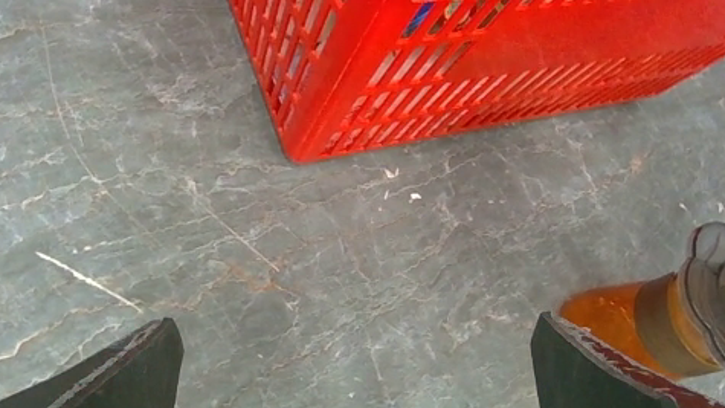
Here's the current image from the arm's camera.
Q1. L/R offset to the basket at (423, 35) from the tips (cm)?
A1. 3.1cm right

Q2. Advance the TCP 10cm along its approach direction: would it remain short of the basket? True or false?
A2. True

